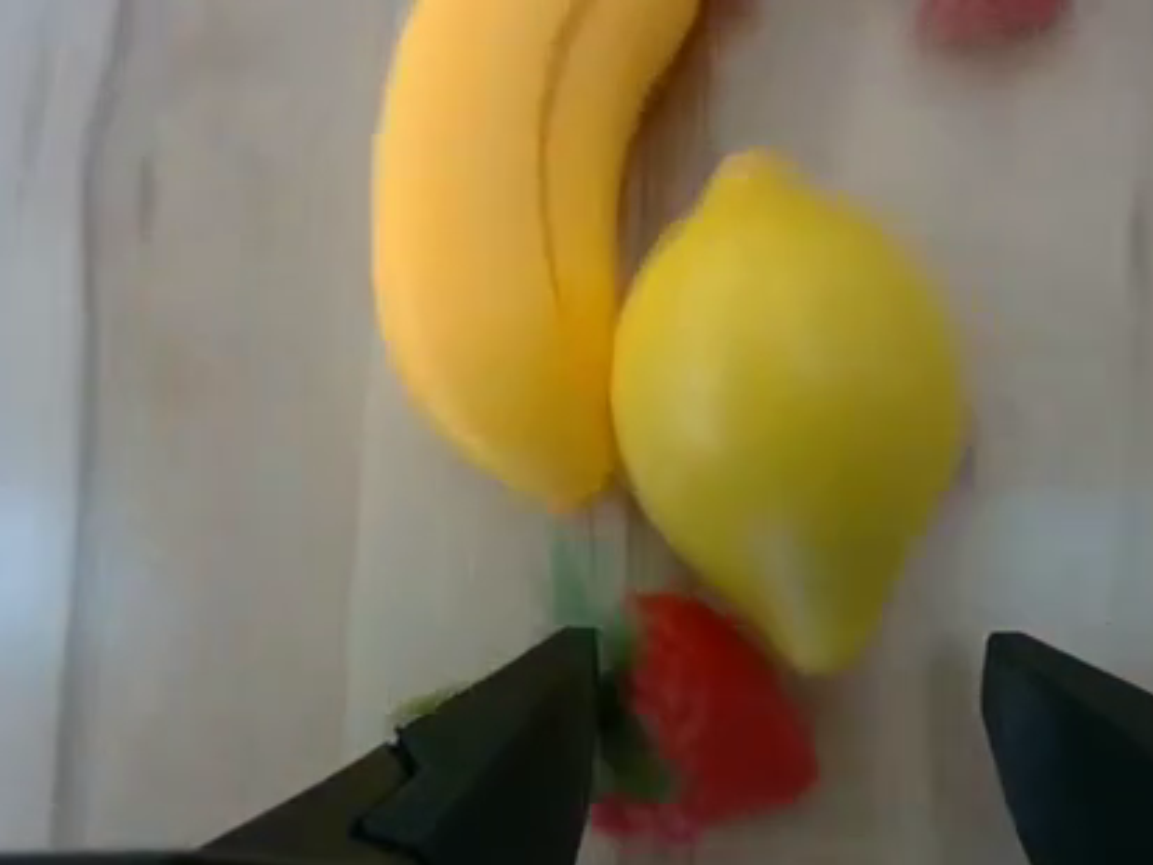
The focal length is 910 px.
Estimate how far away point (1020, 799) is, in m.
0.10
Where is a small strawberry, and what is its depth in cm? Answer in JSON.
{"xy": [704, 740], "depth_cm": 11.1}
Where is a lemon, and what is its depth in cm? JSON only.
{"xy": [785, 392], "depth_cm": 10.2}
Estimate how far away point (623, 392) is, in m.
0.11
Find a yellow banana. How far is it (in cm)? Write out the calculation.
Location: (495, 252)
Endpoints: (375, 206), (619, 252)
Span in pixels = sqrt((619 - 375)^2 + (252 - 206)^2) = 248 px
Real span ≈ 3.3 cm
Depth = focal length * real span / span in pixels = 910 * 3.3 / 248 = 12.1 cm
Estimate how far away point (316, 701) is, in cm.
14.1
